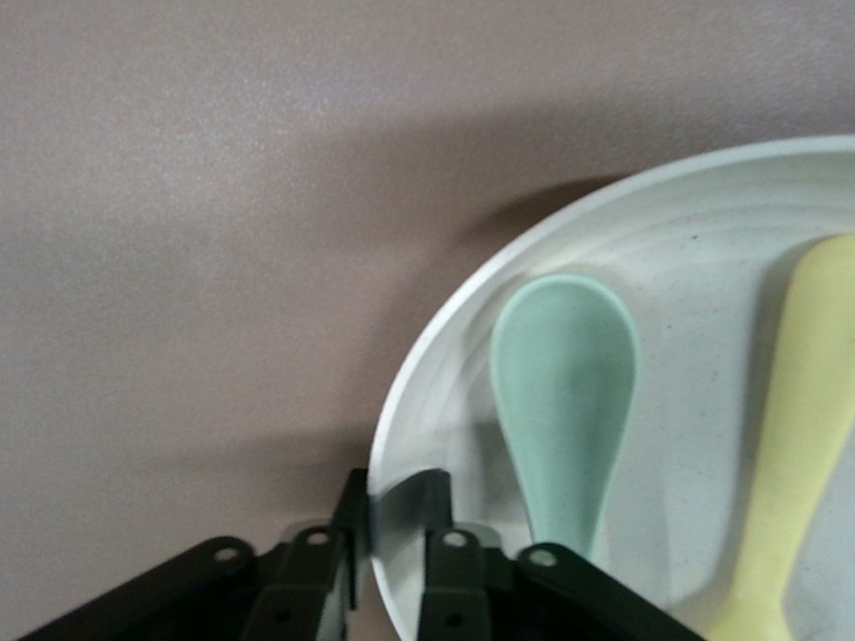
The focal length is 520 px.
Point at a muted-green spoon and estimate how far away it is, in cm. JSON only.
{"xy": [563, 346], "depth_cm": 13.4}
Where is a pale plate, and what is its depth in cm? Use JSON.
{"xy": [696, 239], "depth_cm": 12.6}
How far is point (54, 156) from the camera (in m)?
0.133
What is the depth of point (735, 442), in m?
0.142
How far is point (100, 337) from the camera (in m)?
0.147
